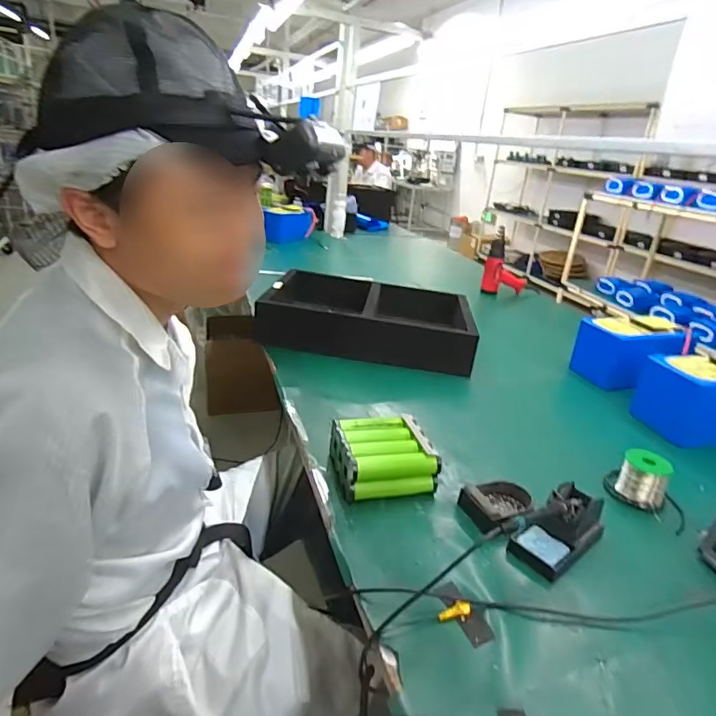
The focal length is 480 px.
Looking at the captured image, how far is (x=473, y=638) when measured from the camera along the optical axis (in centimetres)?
53.6

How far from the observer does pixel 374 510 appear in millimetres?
702

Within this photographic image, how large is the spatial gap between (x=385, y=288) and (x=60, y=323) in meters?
1.002

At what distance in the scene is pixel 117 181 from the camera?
0.410 meters

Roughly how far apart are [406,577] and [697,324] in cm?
172.4

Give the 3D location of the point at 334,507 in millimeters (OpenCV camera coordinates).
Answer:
(-32, 210, 700)

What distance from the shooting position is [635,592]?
61.2 cm

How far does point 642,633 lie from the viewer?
54.5cm

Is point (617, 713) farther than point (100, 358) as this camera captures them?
Yes

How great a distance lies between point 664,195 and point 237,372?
1.886 m

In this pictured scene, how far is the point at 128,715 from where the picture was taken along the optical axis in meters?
0.596

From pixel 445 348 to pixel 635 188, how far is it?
4.724 feet

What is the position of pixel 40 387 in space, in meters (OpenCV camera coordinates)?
(-0.248, 0.021, 0.383)

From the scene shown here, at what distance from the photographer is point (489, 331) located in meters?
1.687

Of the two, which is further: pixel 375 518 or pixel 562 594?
pixel 375 518

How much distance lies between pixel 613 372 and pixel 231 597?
3.127ft

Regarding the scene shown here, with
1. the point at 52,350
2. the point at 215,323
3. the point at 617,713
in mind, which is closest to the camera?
the point at 52,350

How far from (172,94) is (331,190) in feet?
6.855

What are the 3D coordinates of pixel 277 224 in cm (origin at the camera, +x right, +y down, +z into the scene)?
(-34.3, -57.8, 202.0)

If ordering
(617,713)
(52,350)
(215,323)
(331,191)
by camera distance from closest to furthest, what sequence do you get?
(52,350)
(617,713)
(215,323)
(331,191)

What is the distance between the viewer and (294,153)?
385 mm

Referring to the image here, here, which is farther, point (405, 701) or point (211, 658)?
point (211, 658)

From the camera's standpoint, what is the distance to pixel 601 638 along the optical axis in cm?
54.1
